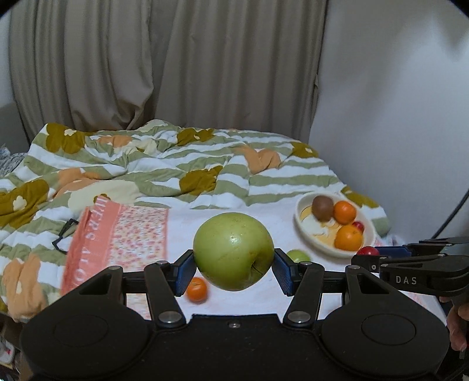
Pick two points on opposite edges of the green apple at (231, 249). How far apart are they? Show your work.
Physical size ≈ 4.9 cm
Opposite edges: (200, 271), (265, 228)
Apparent size = √((265 − 200)² + (271 − 228)²) = 78 px
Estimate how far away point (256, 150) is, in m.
1.16
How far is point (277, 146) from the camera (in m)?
1.16
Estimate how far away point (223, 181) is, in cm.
78.9
